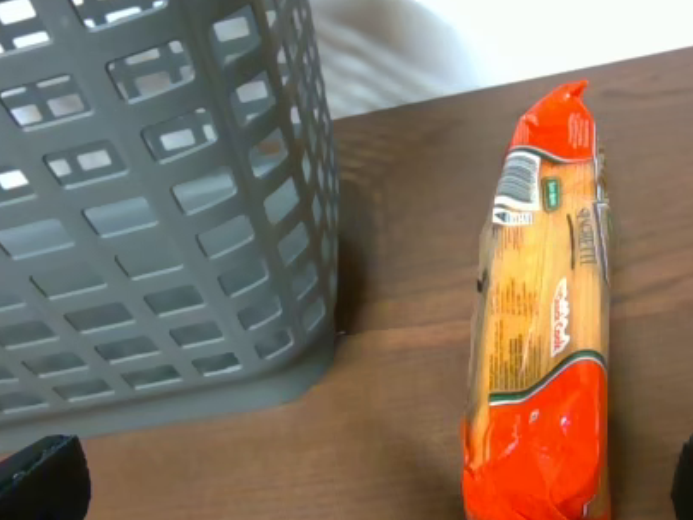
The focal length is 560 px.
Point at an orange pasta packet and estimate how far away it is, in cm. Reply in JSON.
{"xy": [534, 488], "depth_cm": 16.5}
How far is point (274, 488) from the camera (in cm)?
26.7
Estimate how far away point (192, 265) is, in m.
0.22
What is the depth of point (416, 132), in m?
0.53
